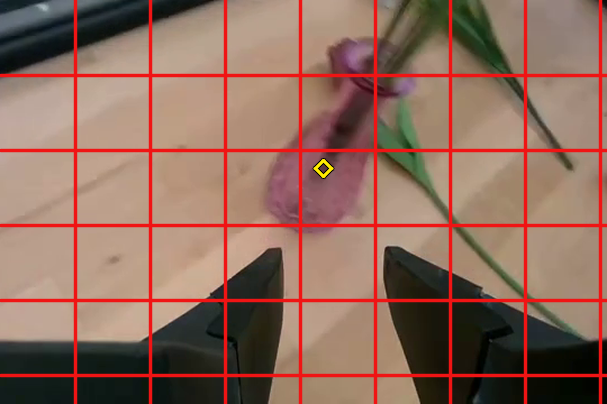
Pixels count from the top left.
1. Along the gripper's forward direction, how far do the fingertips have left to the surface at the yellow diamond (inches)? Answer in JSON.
{"answer_in": 4.9}
